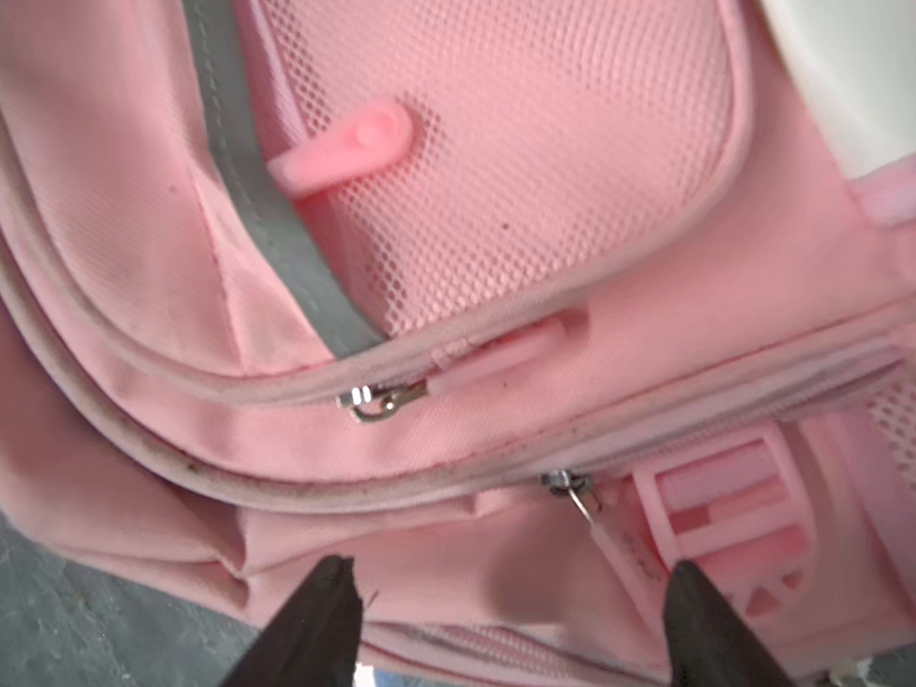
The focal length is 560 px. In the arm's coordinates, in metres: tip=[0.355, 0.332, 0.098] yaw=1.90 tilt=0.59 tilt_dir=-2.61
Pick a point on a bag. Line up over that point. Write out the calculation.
Bag: pixel (266, 92)
Spot straight below the gripper: (519, 533)
Offset right in the image ≈ -0.050 m
Offset up in the image ≈ 0.086 m
Image right, in the arm's axes = (cos(yaw), sin(yaw)) = (cos(1.90), sin(1.90)) = (-0.323, 0.946)
Image up, in the arm's axes = (-sin(yaw), cos(yaw)) = (-0.946, -0.323)
Move = offset right · image right + offset up · image up = -0.050 · (-0.323, 0.946) + 0.086 · (-0.946, -0.323) = (-0.065, -0.075) m
New position = tip + move = (0.355, 0.332) + (-0.065, -0.075) = (0.290, 0.257) m
Length of the move = √((-0.065)² + (-0.075)²) = 0.099 m
Lined up before the move (within 0.02 m)? 0.099 ≥ 0.02, so no
